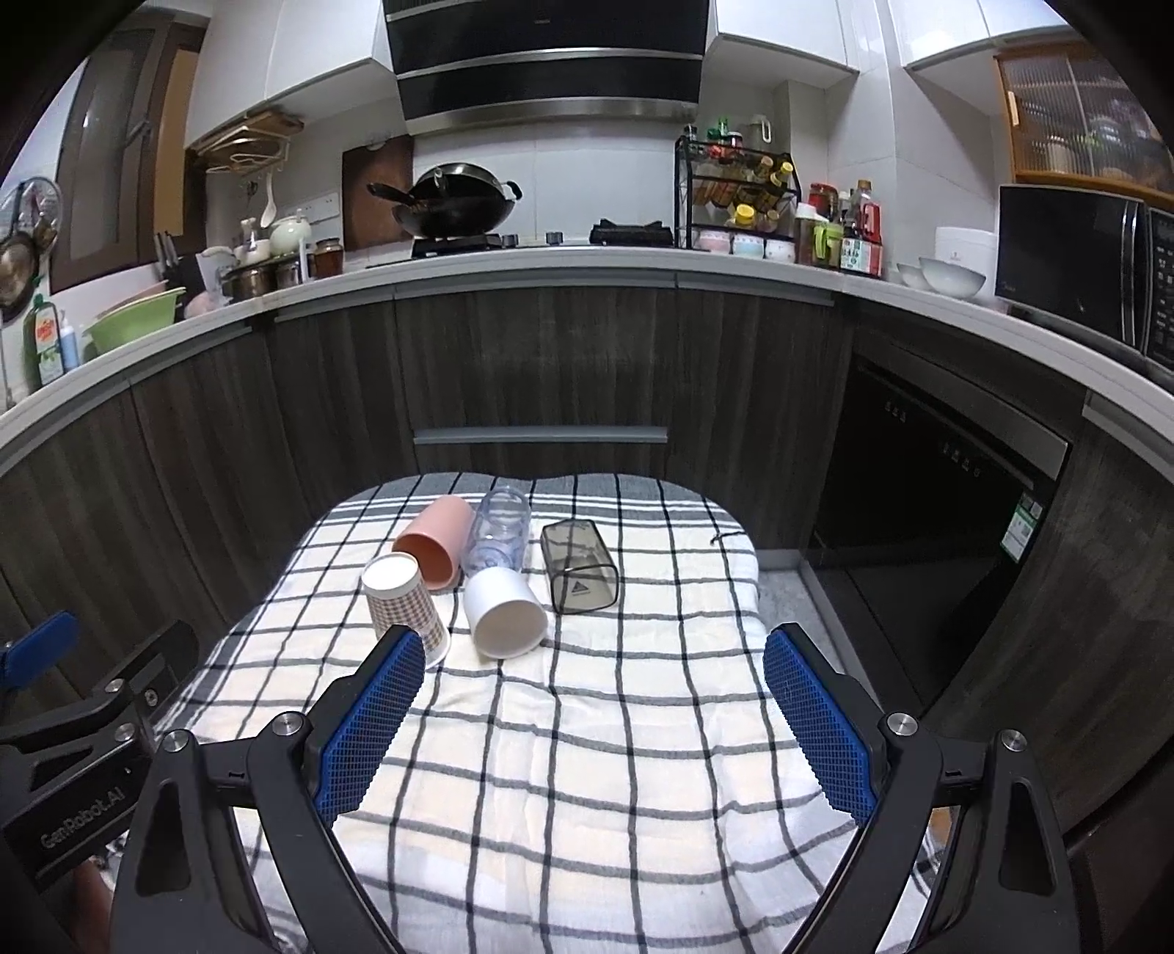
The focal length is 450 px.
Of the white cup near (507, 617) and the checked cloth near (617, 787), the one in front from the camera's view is the checked cloth.
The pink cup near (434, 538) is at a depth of 17in.
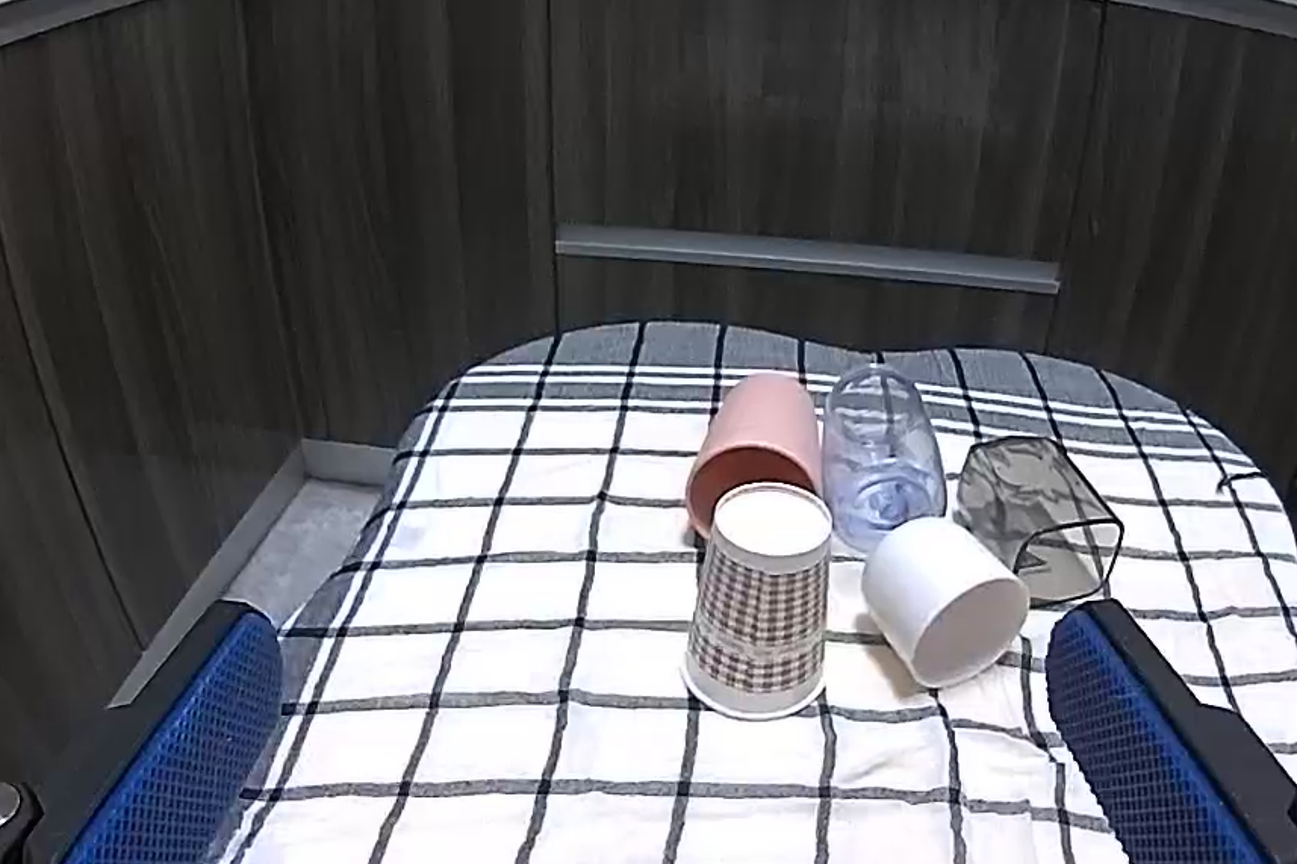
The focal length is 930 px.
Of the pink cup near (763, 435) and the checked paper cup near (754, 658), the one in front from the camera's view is the checked paper cup.
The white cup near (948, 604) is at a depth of 16in.
